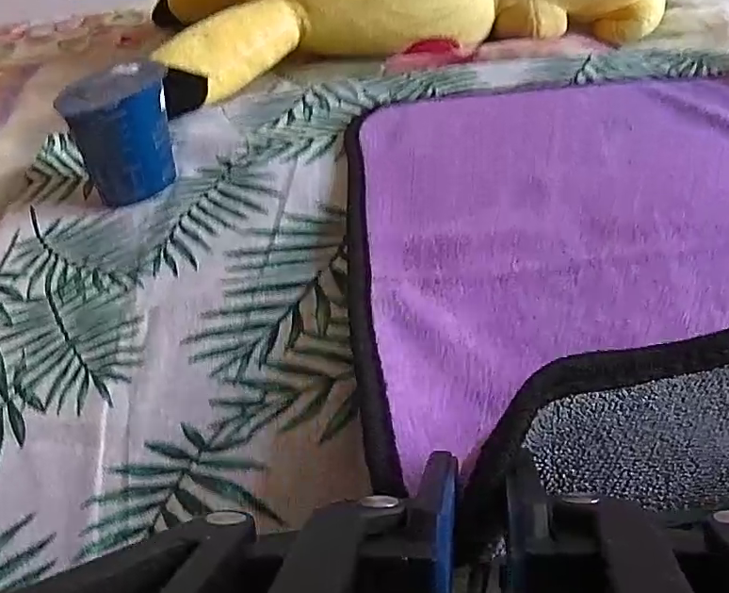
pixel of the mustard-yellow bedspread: Not visible
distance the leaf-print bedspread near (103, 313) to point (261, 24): 27.4 centimetres
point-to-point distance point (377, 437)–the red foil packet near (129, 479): No red foil packet in view
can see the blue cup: True
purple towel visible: True
